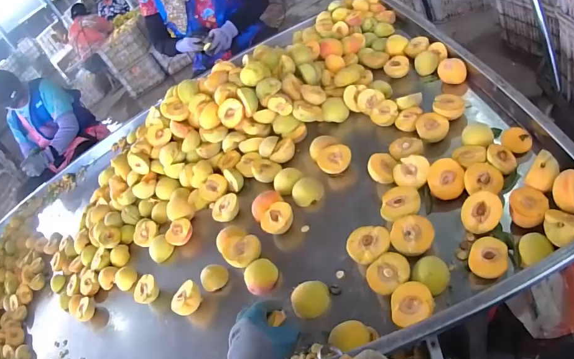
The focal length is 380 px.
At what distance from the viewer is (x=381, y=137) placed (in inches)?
30.03

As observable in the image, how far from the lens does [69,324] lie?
31.16 inches

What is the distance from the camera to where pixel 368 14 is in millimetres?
1061

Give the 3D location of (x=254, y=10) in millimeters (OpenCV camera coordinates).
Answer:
(-136, -693, 1467)

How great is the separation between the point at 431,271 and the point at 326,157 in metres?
0.31

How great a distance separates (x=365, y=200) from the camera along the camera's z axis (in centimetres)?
64.6

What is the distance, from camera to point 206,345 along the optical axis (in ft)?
1.93

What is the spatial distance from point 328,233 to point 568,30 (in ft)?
2.51

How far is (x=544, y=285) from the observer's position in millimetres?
596

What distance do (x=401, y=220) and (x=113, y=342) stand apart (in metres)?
0.62

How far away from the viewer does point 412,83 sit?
0.83 meters

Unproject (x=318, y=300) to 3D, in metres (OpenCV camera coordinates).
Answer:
(0.045, 0.176, 0.541)

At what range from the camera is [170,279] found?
2.363ft

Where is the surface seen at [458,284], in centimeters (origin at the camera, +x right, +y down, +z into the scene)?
(23.3, 14.1, 46.9)

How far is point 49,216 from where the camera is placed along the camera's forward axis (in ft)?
4.46
